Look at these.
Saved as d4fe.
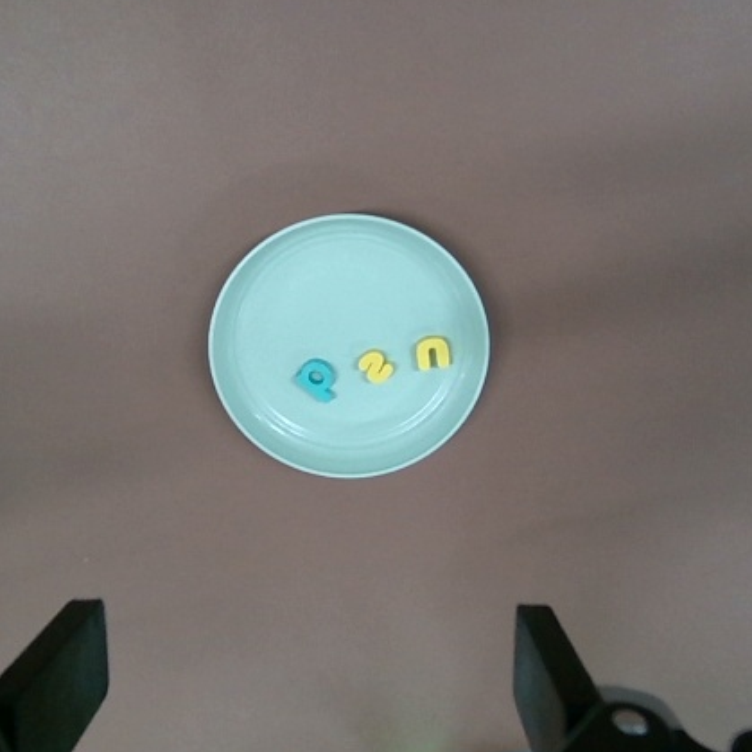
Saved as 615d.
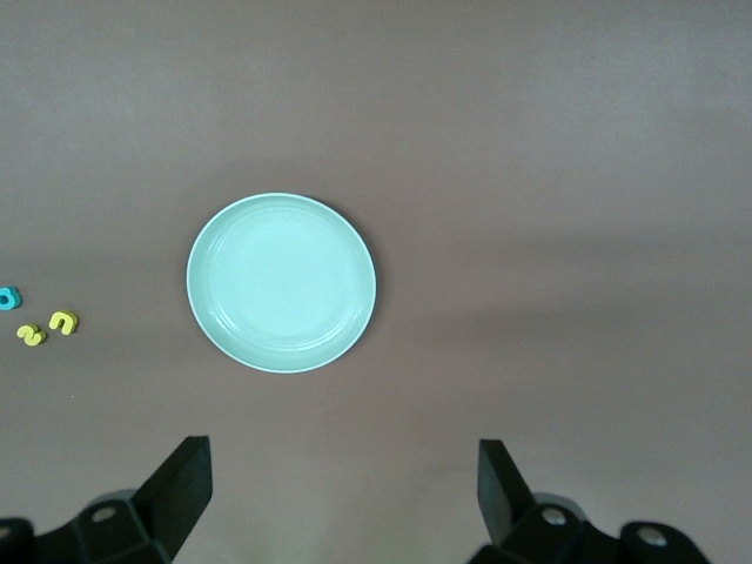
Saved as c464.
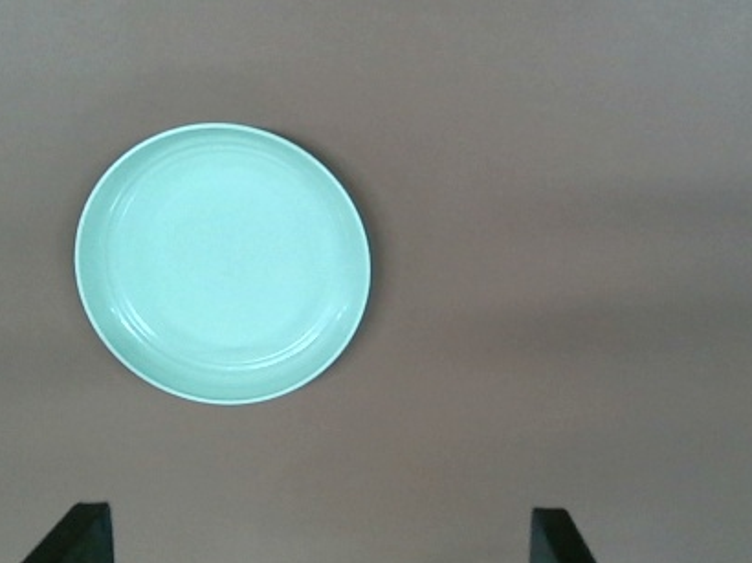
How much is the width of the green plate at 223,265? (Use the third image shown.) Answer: 0.199 m or so.
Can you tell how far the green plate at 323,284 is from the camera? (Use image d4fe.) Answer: Close to 0.496 m.
